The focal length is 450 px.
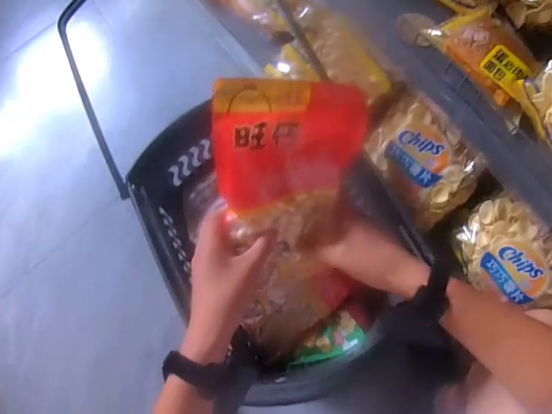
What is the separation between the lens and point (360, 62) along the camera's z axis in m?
0.777

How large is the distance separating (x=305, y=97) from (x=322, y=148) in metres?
0.056

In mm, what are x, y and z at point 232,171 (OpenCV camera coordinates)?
(-43, -35, 443)

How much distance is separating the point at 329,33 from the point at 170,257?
513 mm

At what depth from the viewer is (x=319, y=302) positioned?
0.774m

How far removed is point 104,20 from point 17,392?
3.718 feet

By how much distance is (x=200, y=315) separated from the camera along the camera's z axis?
0.425 m

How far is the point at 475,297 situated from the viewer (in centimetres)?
42.0

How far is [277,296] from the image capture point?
29.49 inches

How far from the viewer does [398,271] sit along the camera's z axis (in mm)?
426

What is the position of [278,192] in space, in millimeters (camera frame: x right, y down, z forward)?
(2, -15, 466)

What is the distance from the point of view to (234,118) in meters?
0.425

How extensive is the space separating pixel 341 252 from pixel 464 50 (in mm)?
323

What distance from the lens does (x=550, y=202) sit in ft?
1.628

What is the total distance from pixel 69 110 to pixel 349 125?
965 millimetres

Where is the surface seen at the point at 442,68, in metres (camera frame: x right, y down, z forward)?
(0.218, -0.191, 0.557)

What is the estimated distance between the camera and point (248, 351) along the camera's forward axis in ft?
2.464
